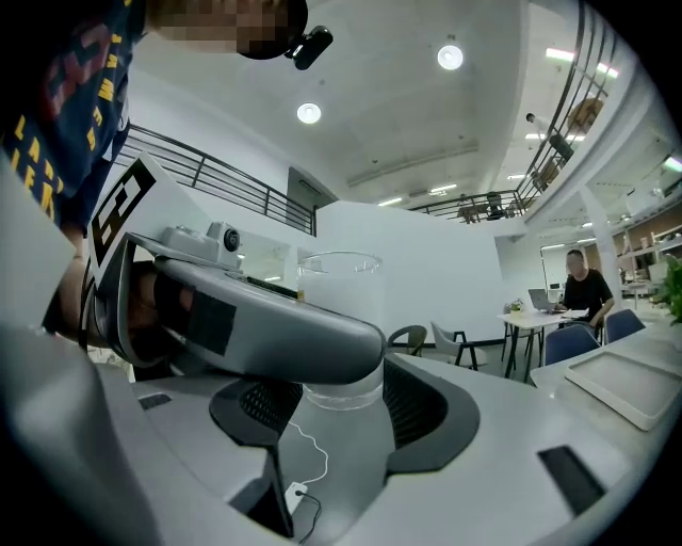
the point at x=233, y=149 camera range (feet)	8
spatial distance the point at x=407, y=283 to the point at x=353, y=225 (feet)	6
distance camera to the point at x=353, y=225 (feet)	12
the point at x=444, y=255 distance from viewpoint (feet)	9
estimated 3D distance, the point at x=486, y=263 to the point at x=233, y=149 (feet)	18
the point at x=407, y=283 depth (feet)	10
the point at x=477, y=280 distance to camera (feet)	8
lens-to-point at x=458, y=288 distance (feet)	8
